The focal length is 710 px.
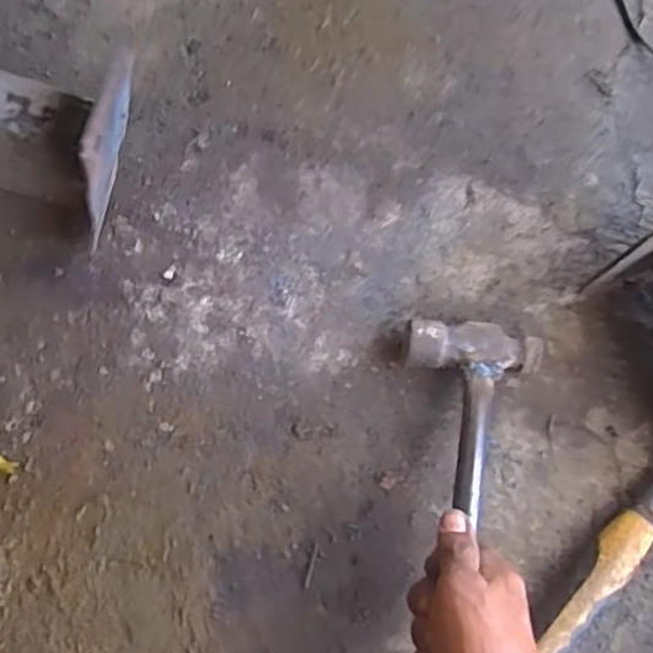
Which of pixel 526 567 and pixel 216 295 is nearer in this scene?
pixel 526 567

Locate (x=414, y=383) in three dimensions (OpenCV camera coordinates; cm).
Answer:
(6.9, 4.7, 57.7)

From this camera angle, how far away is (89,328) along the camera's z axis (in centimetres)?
58.7

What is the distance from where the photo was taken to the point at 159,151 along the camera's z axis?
0.628 metres

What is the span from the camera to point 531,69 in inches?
25.63

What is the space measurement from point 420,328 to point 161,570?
273 millimetres

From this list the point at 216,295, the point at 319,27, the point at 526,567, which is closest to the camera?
the point at 526,567

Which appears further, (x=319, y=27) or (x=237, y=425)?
(x=319, y=27)

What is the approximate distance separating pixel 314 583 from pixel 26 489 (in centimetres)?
24.0

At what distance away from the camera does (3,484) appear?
54.7cm

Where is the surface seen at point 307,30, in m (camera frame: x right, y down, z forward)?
(-0.019, -0.274, 0.665)

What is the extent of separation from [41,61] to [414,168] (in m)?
0.359

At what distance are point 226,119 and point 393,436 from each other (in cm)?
31.8

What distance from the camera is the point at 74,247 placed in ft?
1.975

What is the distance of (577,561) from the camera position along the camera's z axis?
0.527 meters

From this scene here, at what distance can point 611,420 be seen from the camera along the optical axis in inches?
22.29

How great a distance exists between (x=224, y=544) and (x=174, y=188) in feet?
1.006

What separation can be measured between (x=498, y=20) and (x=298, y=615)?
0.545 meters

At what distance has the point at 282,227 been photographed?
2.017 feet

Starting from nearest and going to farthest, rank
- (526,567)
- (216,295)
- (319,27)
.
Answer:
(526,567) → (216,295) → (319,27)

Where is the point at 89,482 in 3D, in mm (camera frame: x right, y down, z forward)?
(-190, 124, 551)

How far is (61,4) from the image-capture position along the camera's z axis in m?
0.665
